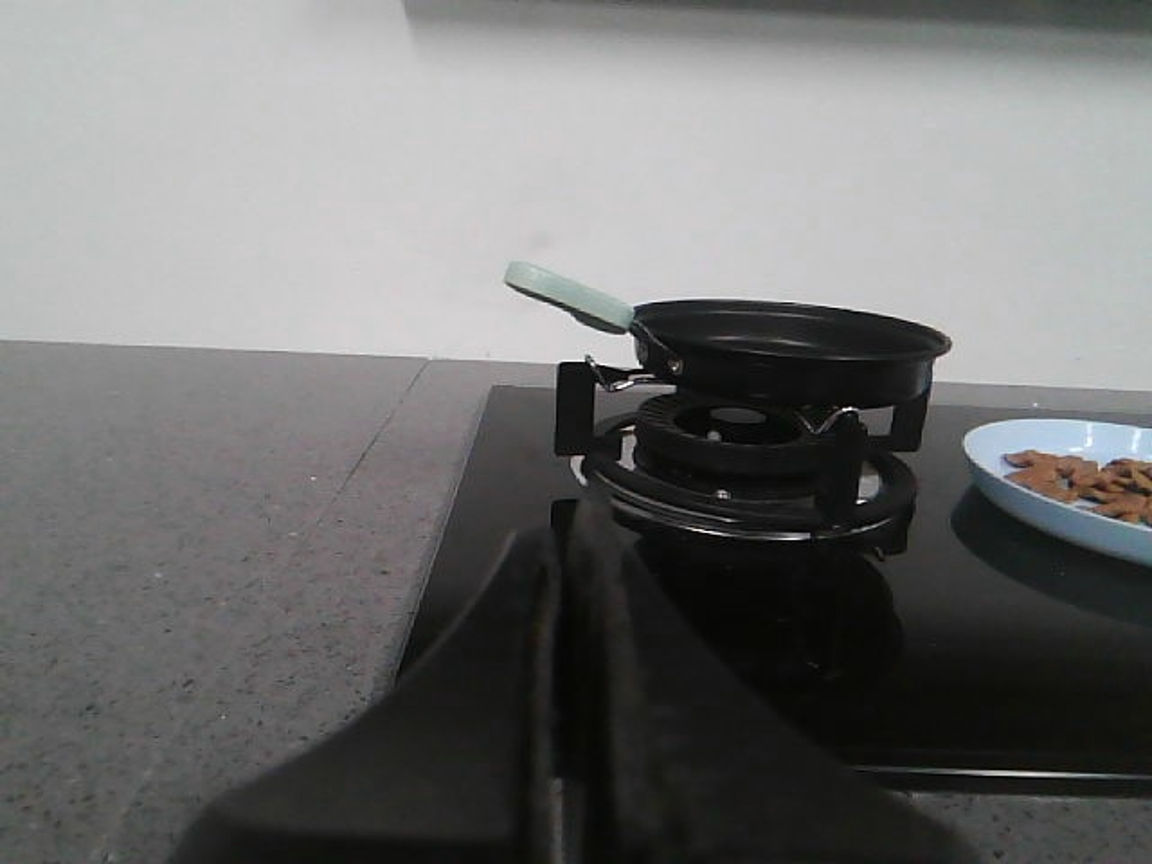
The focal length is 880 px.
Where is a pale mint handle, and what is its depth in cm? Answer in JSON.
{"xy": [594, 306], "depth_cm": 40.1}
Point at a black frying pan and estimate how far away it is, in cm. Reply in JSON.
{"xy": [758, 333], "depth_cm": 53.7}
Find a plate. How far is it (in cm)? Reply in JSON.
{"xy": [1089, 440], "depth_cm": 54.4}
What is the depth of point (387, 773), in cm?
6.2
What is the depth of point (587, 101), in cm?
68.9
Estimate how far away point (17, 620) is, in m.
0.32
